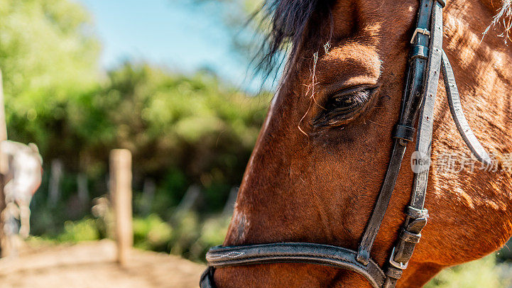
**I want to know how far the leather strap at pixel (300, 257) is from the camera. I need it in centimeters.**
About 54.0 cm.

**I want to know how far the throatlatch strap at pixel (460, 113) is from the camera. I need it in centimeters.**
About 54.1 cm.

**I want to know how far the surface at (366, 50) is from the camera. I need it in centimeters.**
About 54.5 cm.

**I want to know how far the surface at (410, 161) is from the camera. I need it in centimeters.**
About 54.0 cm.

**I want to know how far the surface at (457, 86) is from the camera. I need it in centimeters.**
About 56.0 cm.

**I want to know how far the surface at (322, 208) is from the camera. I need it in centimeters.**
About 54.9 cm.

